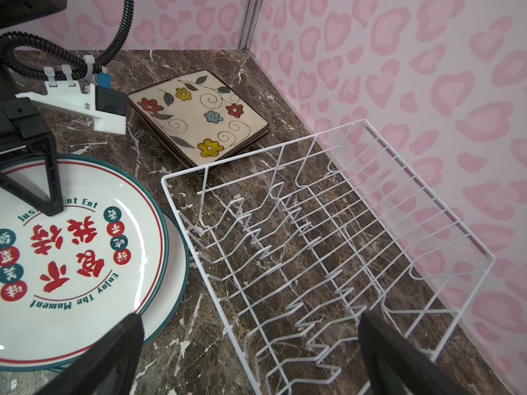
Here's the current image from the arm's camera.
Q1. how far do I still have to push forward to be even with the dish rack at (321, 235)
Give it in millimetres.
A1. 303 millimeters.

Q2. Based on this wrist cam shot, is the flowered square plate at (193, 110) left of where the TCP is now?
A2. Yes.

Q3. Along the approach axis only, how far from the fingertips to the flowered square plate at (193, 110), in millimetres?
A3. 427 millimeters.

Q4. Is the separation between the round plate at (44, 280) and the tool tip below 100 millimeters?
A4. No.

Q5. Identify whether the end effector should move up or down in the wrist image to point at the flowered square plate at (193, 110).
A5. Up.

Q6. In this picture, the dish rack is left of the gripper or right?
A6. Right.

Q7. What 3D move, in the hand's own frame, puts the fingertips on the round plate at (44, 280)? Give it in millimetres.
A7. Left 218 millimeters, down 88 millimeters, forward 108 millimeters.

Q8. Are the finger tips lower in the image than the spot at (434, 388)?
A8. No.

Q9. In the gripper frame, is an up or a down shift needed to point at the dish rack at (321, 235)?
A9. Down.

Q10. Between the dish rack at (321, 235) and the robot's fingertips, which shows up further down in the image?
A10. The robot's fingertips.

